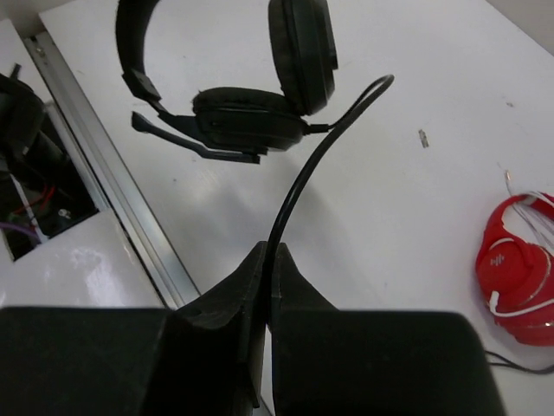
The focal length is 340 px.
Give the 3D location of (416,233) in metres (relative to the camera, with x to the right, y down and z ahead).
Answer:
(0.176, 0.037, 0.450)

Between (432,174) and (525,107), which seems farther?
(525,107)

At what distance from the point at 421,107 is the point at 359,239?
9.65 inches

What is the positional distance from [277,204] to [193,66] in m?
0.27

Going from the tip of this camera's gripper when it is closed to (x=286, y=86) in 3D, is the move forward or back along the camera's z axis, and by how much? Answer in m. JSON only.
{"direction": "forward", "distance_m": 0.096}

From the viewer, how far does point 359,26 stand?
0.59 metres

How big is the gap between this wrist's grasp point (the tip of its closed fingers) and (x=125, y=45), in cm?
23.6

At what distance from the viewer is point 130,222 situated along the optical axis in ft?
1.45

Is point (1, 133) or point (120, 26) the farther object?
point (1, 133)

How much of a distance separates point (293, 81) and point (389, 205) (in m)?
0.28

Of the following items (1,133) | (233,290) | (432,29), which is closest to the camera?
(233,290)

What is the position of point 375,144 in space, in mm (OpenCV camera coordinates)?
(133, -90, 499)

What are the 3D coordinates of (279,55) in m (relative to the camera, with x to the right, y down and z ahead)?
(-0.004, -0.105, 0.238)

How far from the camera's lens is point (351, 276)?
426mm

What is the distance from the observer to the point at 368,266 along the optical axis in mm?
431

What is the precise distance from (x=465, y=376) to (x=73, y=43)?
68.5cm

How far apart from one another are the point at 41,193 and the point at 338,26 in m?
0.53

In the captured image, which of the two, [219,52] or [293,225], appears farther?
[219,52]

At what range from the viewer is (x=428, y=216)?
0.46 metres

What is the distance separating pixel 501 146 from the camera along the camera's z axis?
0.51m

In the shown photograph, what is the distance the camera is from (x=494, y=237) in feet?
1.35

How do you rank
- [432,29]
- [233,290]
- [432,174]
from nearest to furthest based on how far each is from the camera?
[233,290] < [432,174] < [432,29]

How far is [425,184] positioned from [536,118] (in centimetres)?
23.2

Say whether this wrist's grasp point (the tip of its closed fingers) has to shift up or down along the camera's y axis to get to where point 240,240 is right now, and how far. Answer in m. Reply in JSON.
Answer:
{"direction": "down", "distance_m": 0.026}

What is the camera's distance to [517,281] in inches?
14.27

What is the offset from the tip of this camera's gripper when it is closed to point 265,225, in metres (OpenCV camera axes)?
(-0.019, 0.007, 0.297)

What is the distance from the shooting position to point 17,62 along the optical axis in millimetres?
515
